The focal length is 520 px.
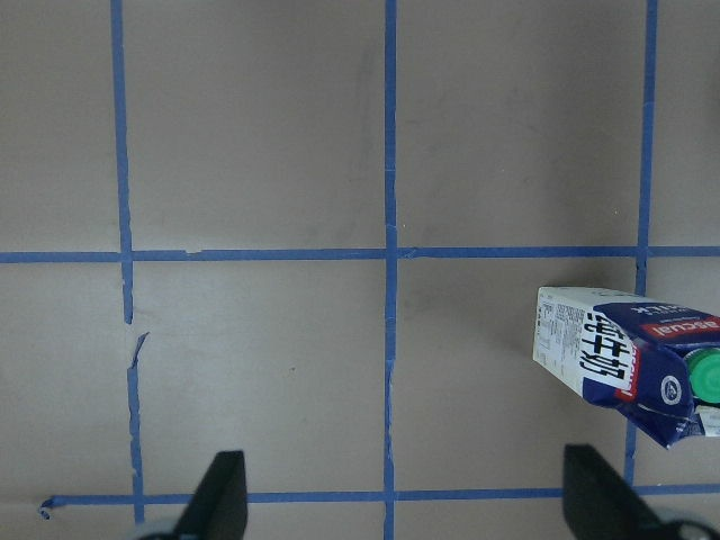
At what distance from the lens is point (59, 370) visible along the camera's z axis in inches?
19.36

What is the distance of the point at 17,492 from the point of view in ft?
1.652

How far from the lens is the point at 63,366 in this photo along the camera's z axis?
19.35 inches

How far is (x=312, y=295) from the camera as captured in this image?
19.28 inches

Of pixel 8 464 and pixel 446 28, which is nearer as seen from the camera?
pixel 446 28

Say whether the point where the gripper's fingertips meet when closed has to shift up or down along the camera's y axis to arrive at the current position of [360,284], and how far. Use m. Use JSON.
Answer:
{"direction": "up", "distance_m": 0.045}

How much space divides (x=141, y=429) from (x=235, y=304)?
0.499ft

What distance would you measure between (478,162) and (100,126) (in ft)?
1.126

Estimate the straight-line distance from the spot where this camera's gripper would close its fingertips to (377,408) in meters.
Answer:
0.351

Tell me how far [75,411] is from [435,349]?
347 millimetres

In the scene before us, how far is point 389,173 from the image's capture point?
479 millimetres

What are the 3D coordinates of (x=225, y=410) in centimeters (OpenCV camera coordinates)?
(-13.0, 13.4, 49.9)

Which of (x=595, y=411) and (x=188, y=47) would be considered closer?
(x=188, y=47)

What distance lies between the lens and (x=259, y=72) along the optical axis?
0.467m

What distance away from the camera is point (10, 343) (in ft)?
1.601

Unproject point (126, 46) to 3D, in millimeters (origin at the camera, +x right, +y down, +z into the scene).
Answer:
(-209, -198, 463)

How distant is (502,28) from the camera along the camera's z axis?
46.8 cm

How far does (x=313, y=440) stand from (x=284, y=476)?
46 mm

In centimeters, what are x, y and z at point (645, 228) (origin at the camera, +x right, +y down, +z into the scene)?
(26.5, -3.9, 49.0)

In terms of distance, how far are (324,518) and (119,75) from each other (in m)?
0.456

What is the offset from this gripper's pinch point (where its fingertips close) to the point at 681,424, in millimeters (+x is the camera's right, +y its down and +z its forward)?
(174, 33, 144)

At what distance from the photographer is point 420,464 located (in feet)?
1.672

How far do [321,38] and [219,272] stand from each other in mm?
230

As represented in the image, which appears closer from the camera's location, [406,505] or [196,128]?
[196,128]

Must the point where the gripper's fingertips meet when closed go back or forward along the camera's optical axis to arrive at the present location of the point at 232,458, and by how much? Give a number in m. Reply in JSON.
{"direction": "back", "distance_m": 0.022}
